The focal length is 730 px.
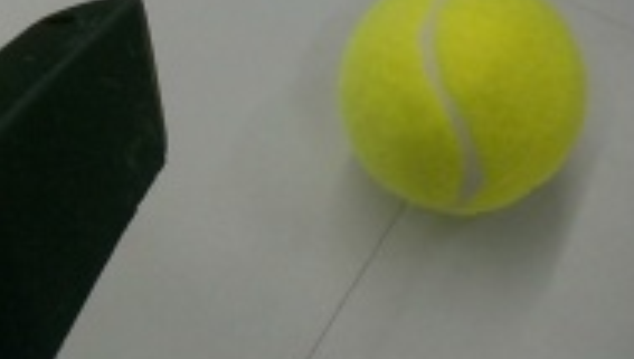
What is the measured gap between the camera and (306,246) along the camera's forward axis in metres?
0.211

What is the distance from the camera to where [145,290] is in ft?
0.679

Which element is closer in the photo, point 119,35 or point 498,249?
point 119,35

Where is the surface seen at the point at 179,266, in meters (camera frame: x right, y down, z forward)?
(-0.036, 0.023, 0.210)

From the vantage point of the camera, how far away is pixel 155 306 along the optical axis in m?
0.205

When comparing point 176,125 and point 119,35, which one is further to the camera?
point 176,125

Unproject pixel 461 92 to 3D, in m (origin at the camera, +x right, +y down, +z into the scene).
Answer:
(0.033, -0.020, 0.165)

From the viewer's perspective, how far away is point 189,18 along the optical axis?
0.252 m

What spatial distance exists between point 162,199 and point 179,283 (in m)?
0.026

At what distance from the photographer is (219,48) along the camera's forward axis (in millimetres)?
245

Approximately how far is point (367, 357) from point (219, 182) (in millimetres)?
67

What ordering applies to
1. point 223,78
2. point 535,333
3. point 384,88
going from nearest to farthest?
point 384,88 < point 535,333 < point 223,78

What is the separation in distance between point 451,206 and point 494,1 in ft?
0.175

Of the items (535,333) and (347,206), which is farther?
(347,206)

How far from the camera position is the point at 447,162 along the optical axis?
0.173m

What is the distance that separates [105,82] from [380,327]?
13.0 centimetres

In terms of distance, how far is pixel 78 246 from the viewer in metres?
0.083

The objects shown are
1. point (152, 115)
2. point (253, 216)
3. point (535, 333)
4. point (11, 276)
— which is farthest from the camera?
point (253, 216)

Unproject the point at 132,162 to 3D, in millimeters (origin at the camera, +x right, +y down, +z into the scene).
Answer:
(-22, -2, 92)

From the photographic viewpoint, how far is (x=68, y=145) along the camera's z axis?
0.080 m

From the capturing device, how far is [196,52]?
9.64 inches

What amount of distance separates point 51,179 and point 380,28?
11.4cm

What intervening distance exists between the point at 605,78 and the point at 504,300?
0.088m
